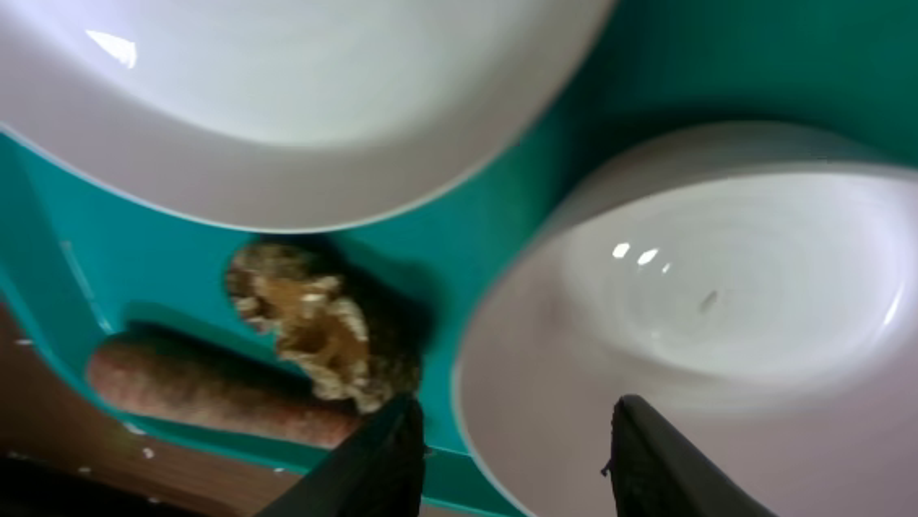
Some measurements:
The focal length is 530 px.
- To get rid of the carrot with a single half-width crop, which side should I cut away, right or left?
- Left
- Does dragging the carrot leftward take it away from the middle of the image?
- Yes
